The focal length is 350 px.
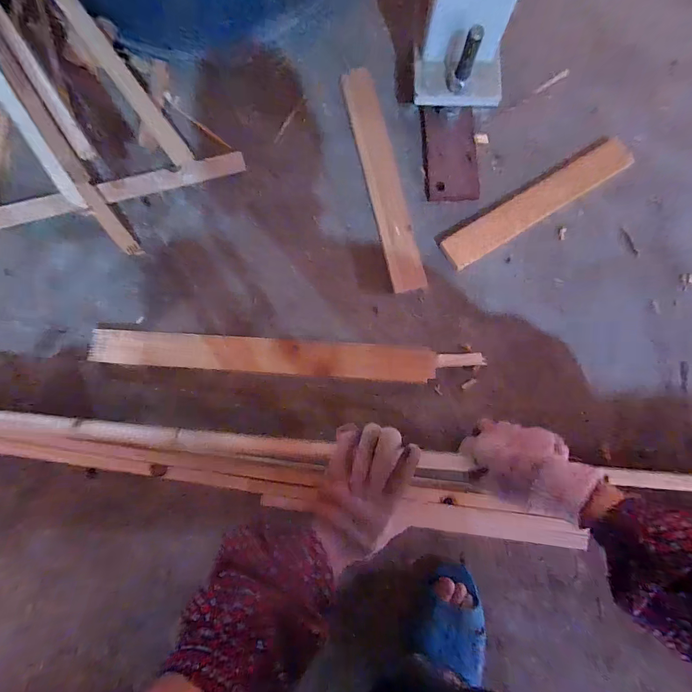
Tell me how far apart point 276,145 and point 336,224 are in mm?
167

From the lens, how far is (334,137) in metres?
0.561

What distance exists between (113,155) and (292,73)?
313 millimetres

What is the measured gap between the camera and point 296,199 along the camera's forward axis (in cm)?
55.0

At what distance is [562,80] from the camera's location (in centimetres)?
55.0

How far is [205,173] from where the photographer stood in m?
0.540

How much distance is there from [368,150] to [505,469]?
0.475 m

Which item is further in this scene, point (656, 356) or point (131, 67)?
point (131, 67)

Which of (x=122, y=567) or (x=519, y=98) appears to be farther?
(x=519, y=98)

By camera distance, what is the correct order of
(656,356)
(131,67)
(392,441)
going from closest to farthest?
1. (392,441)
2. (656,356)
3. (131,67)

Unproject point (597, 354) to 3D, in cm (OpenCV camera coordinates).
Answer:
(35.8, 1.2, 50.2)

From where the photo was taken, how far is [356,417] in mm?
484

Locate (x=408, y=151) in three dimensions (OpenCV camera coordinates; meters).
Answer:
(0.095, -0.296, 0.539)

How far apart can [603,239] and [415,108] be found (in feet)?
1.137

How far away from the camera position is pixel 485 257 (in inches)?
20.13

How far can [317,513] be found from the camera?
0.418 metres

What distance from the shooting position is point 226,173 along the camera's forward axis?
1.780 feet

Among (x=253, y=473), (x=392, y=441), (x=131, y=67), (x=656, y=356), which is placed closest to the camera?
(x=392, y=441)

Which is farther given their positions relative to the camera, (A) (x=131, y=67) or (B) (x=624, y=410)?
(A) (x=131, y=67)

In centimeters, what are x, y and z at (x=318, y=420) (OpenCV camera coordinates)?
(-3.7, 10.1, 47.9)

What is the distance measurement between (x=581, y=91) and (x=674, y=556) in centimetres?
63.5

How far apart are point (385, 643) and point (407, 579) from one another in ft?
0.242

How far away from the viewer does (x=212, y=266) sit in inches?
21.42
